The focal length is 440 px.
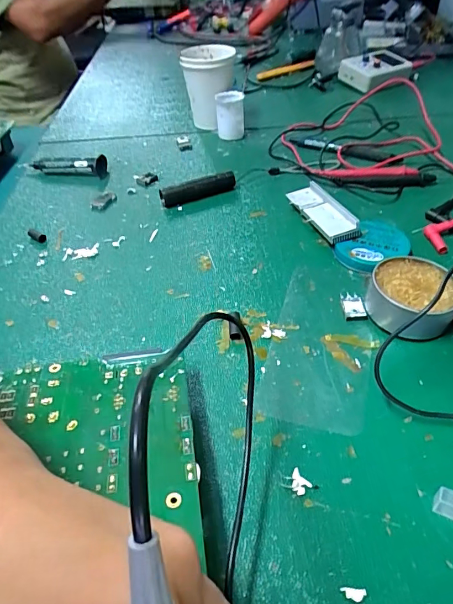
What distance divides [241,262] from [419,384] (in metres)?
0.179

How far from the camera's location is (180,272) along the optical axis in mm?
390

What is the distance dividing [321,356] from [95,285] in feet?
0.671

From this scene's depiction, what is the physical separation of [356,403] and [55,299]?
0.845ft

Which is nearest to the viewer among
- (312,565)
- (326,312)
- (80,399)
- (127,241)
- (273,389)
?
(312,565)

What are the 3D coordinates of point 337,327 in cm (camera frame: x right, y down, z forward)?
(8.5, 2.0, 33.4)

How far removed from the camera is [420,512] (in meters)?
0.237

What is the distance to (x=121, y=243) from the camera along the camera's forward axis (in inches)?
16.89

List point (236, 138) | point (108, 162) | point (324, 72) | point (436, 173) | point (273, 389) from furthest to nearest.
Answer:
point (324, 72), point (236, 138), point (108, 162), point (436, 173), point (273, 389)

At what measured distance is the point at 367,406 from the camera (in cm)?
28.5

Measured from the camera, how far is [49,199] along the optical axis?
1.626 feet

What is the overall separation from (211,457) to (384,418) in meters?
0.112

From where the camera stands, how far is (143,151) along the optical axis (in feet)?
1.915

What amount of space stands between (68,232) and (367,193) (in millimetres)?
313

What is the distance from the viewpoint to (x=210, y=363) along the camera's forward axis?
0.318 m

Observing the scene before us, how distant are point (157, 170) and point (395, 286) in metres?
0.321

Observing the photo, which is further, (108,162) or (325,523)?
(108,162)

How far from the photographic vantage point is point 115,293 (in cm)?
37.6

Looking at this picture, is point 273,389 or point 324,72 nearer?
point 273,389

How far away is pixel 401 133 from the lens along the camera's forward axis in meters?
0.564

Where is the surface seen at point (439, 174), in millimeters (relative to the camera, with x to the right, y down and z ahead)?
(232, -138, 475)

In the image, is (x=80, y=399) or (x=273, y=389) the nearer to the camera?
(x=80, y=399)

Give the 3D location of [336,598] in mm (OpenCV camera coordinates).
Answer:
(53, 143, 210)
